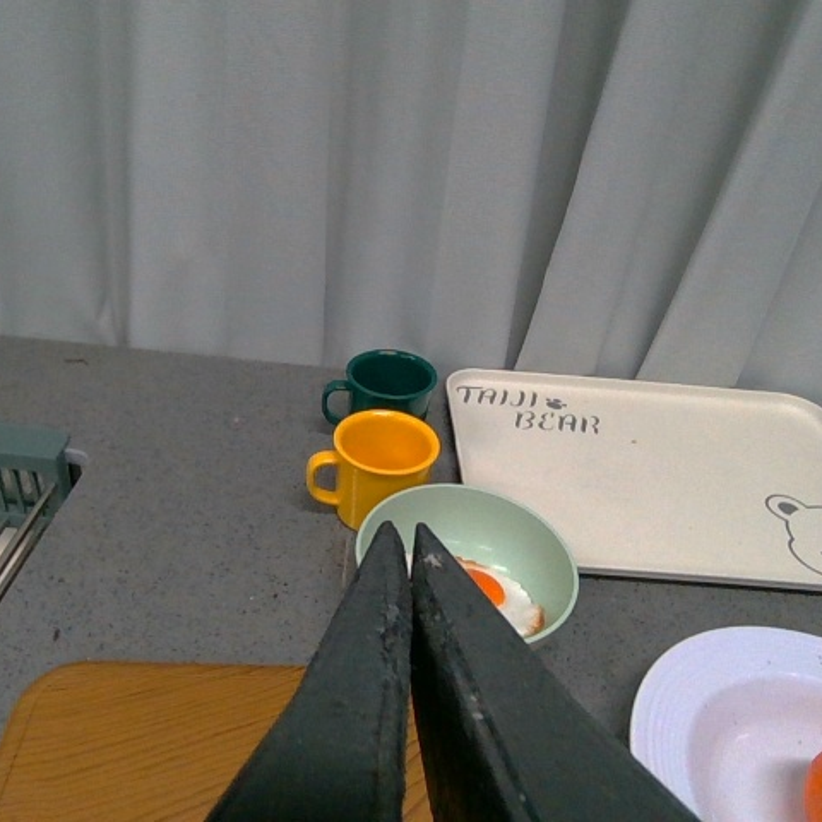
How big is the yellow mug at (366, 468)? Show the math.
True size ≈ 9.1 cm
Edges: (331, 504), (417, 418)
Size in pixels = √((417 − 331)² + (504 − 418)²) = 122 px
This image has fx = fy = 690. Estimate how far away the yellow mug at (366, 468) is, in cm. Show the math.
Distance from the camera = focal length × true size / size in pixels = 690 × 9.1 / 122 = 51.5 cm
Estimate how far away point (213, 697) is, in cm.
37.7
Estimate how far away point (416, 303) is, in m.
0.676
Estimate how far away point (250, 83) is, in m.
0.573
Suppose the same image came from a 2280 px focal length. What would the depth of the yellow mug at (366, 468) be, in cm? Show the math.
Distance from the camera = focal length × true size / size in pixels = 2280 × 9.1 / 122 = 170.1 cm
